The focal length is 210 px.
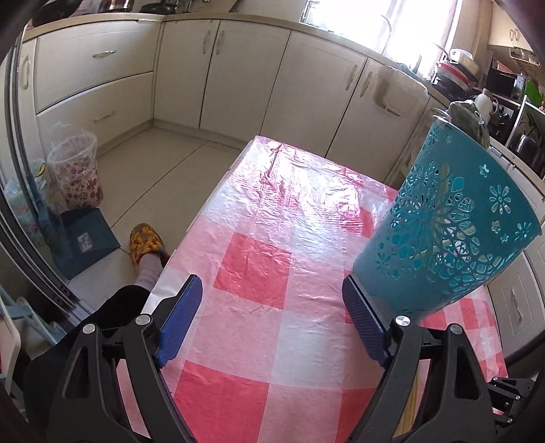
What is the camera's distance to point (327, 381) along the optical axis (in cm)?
10.9

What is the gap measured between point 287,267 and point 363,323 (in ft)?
0.302

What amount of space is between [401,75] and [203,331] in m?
0.988

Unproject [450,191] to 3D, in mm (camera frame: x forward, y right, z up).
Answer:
(87, 104, 17)

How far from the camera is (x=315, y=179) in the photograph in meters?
0.286

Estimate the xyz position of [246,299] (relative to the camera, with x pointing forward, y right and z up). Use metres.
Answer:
(0.140, -0.018, -0.055)

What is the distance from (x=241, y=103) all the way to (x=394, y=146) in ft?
2.708

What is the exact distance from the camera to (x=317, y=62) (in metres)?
0.741

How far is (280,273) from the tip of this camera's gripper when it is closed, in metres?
0.035

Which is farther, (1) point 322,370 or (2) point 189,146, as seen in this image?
(2) point 189,146

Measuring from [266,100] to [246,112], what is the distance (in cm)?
13.1

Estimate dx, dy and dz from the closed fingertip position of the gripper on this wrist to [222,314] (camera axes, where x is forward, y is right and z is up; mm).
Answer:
(-4, -32, -26)

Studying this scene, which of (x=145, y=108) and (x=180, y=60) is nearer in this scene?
(x=180, y=60)

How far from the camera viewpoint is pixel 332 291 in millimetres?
166

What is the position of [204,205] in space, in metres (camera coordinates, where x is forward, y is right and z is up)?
(0.183, -0.060, 0.014)

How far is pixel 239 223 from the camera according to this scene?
185 millimetres

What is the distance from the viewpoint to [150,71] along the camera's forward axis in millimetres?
837

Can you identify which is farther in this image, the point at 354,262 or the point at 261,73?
the point at 261,73

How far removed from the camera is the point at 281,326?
0.435ft

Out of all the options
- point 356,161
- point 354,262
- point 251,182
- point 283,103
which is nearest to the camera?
point 354,262

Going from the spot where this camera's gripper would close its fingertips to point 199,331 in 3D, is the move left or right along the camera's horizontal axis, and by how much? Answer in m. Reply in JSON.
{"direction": "left", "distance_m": 0.045}

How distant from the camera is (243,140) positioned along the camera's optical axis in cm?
110.5

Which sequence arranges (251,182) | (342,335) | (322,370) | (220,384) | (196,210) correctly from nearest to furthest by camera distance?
(220,384)
(322,370)
(342,335)
(251,182)
(196,210)

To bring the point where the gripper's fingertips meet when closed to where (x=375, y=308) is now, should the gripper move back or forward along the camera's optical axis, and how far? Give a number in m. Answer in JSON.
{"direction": "back", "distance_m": 0.049}

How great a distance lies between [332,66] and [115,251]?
114.8cm

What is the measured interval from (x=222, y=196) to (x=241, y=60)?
0.976 meters

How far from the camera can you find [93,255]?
484 mm
